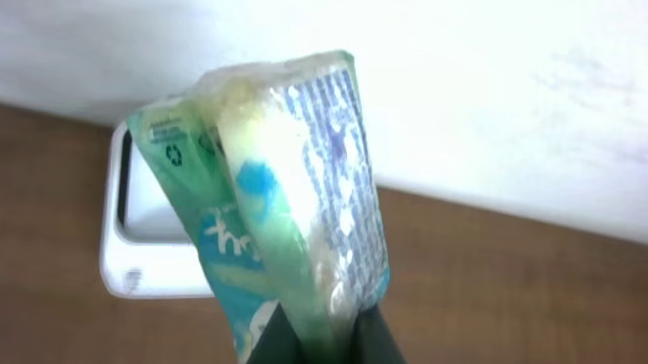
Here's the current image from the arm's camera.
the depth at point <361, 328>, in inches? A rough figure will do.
3 in
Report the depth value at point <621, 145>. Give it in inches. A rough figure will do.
15 in
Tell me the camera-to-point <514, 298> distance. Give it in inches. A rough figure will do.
15 in
